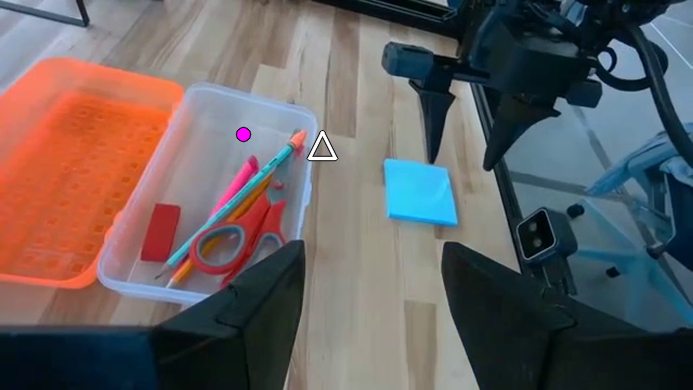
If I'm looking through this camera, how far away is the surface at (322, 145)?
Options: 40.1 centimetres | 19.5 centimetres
40.1 centimetres
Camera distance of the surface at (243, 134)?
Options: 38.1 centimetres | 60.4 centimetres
38.1 centimetres
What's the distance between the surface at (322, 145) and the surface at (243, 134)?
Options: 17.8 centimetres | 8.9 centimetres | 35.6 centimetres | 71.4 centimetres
8.9 centimetres
